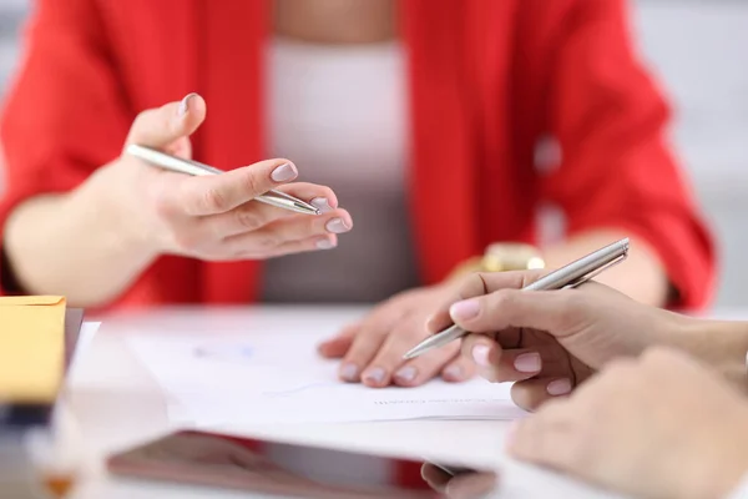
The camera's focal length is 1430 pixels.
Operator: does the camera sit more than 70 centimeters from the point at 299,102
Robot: Yep
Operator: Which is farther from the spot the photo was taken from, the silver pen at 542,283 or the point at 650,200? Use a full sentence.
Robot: Between the silver pen at 542,283 and the point at 650,200, the more distant from the lens is the point at 650,200.
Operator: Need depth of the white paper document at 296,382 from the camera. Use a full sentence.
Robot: From where the picture was taken, the white paper document at 296,382 is about 86 centimeters away.
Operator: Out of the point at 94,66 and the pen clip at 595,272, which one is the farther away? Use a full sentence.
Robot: Of the point at 94,66 and the pen clip at 595,272, the more remote from the camera is the point at 94,66.
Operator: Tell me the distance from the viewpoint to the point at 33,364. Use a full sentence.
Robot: Seen from the camera, the point at 33,364 lies at a depth of 72 centimeters.
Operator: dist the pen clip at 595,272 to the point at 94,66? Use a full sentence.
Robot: The point at 94,66 lies at a distance from the pen clip at 595,272 of about 61 centimeters.
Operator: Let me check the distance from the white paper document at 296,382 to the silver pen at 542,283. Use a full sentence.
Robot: The distance from the white paper document at 296,382 to the silver pen at 542,283 is 18 centimeters.
